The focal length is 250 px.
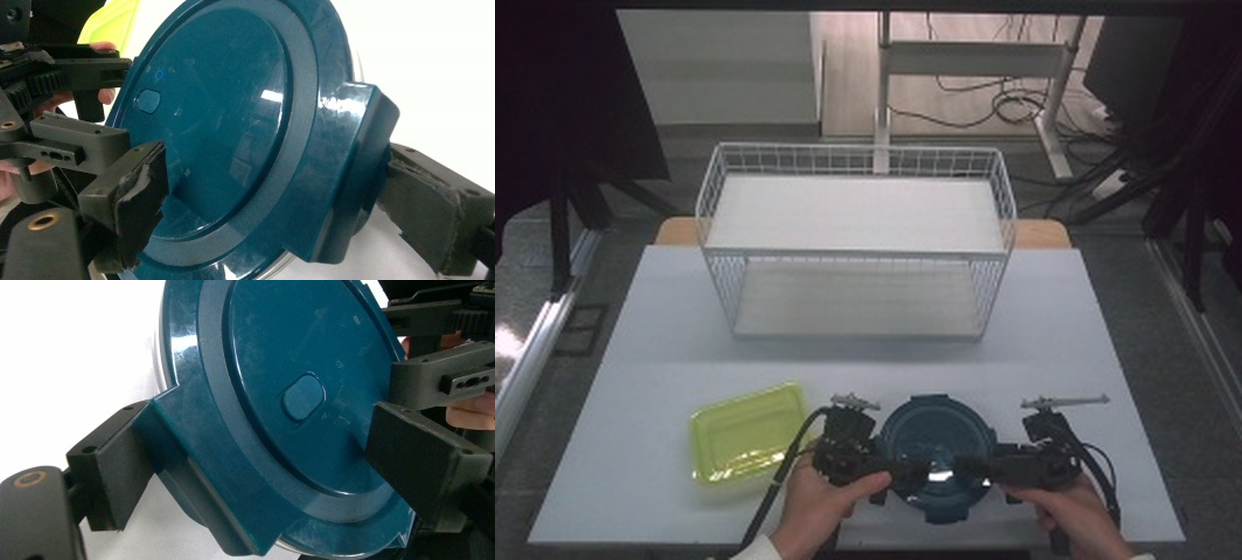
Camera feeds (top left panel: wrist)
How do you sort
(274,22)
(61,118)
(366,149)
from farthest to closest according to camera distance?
(61,118), (274,22), (366,149)

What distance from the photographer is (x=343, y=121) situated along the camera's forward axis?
61mm

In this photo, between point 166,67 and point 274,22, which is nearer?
point 274,22

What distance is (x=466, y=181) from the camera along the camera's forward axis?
62 mm

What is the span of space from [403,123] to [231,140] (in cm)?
9.3

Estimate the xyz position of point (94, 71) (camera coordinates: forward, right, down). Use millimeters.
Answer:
(168, -101, -45)

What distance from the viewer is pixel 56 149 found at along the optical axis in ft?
0.35

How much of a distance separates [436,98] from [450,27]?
0.04 m

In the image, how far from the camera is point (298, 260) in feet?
0.45

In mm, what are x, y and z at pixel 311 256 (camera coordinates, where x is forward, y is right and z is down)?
(66, 17, 31)

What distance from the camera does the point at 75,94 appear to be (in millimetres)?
175

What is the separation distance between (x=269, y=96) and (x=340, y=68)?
0.069 feet

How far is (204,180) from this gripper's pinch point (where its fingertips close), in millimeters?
34

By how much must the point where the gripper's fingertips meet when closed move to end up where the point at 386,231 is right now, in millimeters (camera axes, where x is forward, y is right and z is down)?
(4, 56, 36)

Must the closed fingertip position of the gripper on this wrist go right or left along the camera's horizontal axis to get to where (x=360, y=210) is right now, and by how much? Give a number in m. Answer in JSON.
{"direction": "right", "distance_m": 0.023}

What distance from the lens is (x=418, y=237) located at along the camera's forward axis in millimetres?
68

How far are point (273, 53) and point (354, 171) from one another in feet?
0.14

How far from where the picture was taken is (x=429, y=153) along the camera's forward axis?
4.51 inches

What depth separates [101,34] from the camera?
29.8 centimetres

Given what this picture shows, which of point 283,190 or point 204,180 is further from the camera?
point 204,180

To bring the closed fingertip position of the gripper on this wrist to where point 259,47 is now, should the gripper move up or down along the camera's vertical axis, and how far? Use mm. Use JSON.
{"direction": "up", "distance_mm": 37}

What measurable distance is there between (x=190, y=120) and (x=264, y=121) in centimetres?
3.5

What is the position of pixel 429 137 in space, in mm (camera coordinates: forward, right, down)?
(116, 84, -1)

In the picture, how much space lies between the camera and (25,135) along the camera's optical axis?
0.359 feet

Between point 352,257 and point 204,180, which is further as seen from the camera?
point 352,257

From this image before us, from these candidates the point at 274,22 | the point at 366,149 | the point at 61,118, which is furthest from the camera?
the point at 61,118
